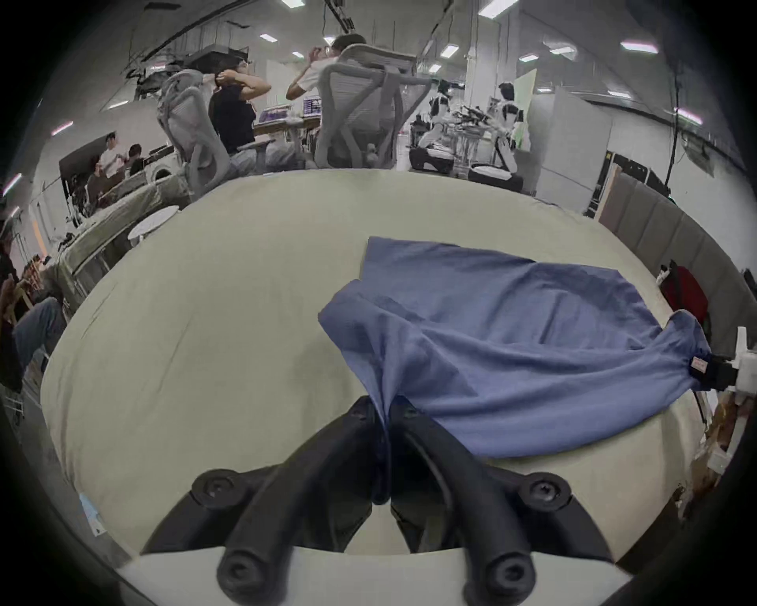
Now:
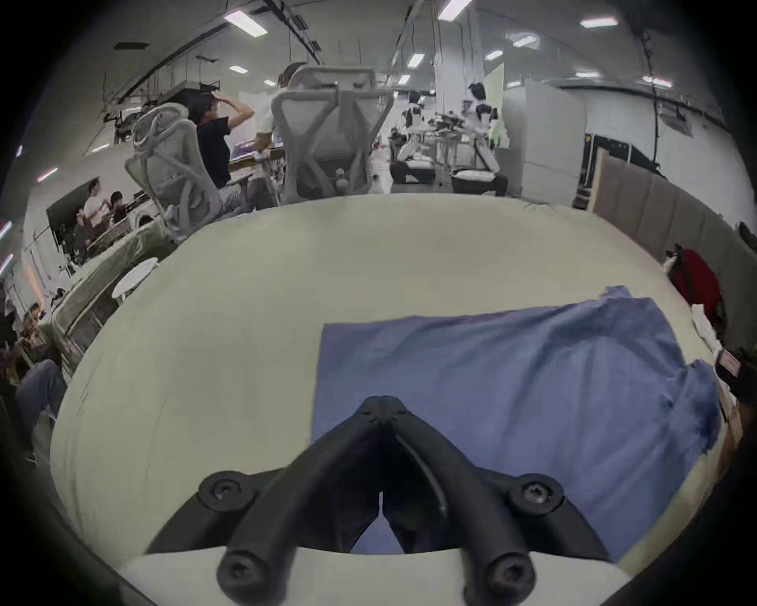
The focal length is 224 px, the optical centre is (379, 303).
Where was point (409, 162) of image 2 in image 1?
[430, 150]
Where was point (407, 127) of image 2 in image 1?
[432, 115]
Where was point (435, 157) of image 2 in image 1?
[454, 149]
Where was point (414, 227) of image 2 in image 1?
[437, 200]
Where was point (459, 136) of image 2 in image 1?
[482, 132]
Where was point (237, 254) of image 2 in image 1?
[274, 202]
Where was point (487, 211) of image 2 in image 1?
[502, 199]
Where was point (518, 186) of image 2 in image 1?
[532, 190]
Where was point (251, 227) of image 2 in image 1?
[284, 183]
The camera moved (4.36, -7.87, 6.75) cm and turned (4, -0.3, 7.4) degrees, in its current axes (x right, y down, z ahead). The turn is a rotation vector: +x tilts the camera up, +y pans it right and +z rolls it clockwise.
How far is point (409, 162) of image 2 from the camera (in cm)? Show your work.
Same point in image 1: (430, 150)
Lens distortion: too large to triangulate
Depth ≈ 296.4 cm
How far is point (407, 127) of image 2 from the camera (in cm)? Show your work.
Same point in image 1: (432, 115)
Lens distortion: too large to triangulate
Depth ≈ 267.8 cm
